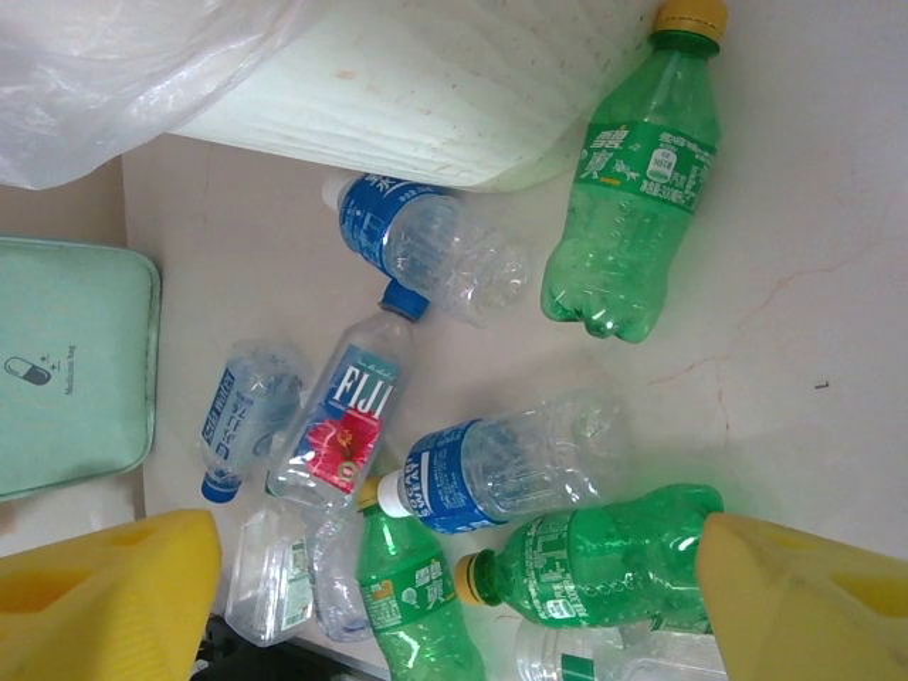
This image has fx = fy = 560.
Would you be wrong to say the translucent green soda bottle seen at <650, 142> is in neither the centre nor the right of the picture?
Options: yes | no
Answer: yes
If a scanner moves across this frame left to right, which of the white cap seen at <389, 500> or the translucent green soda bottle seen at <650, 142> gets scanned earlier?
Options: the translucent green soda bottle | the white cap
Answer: the white cap
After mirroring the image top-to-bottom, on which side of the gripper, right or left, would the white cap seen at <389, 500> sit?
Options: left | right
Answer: left
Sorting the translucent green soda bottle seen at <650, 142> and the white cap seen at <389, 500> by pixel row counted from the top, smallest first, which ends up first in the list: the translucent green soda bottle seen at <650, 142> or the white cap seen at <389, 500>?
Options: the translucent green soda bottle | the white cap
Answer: the translucent green soda bottle
